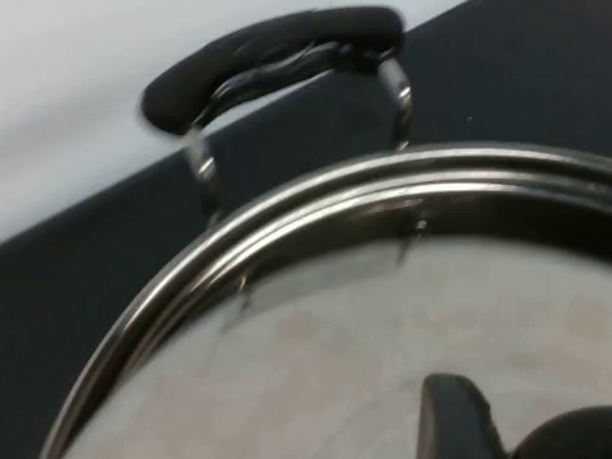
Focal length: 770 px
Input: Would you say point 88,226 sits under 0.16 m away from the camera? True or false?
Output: false
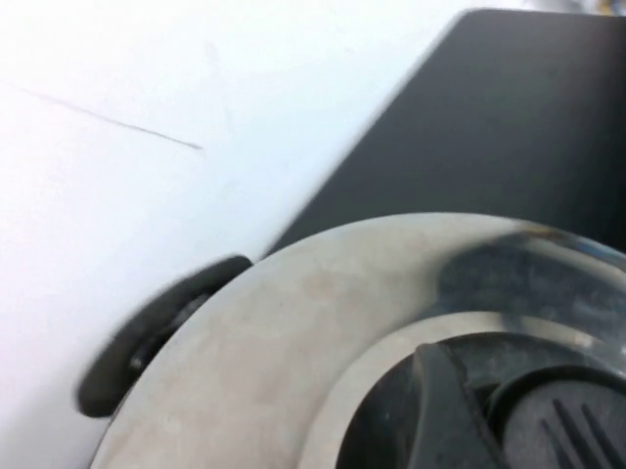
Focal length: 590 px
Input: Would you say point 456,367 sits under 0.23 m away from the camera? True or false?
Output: true
